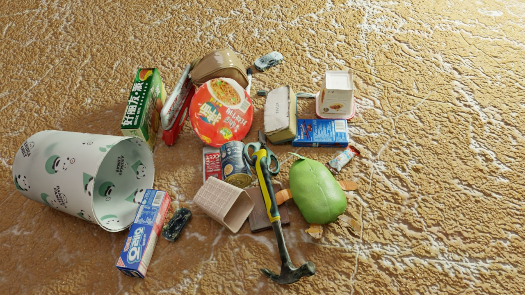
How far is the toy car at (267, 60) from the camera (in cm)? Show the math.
Opposite edges: (255, 67), (282, 54)
Real size ≈ 9.9 cm
Apparent size = √((282 − 255)² + (67 − 54)²) = 30 px
Focal length ≈ 380 px
Depth = focal length × real size ÷ apparent size = 380 × 9.9 ÷ 30 = 125.4 cm
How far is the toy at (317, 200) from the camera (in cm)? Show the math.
Opposite edges: (317, 161), (317, 238)
Real size ≈ 19.1 cm
Apparent size = 238 − 161 = 77 px
Depth = focal length × real size ÷ apparent size = 380 × 19.1 ÷ 77 = 94.3 cm
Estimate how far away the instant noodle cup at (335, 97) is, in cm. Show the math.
Opposite edges: (335, 70), (335, 118)
Real size ≈ 14.1 cm
Apparent size = 118 − 70 = 48 px
Depth = focal length × real size ÷ apparent size = 380 × 14.1 ÷ 48 = 111.6 cm
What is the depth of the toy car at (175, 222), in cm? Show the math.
Opposite edges: (186, 208), (165, 239)
Real size ≈ 9.2 cm
Apparent size = √((186 − 165)² + (239 − 208)²) = 37 px
Depth = focal length × real size ÷ apparent size = 380 × 9.2 ÷ 37 = 94.5 cm
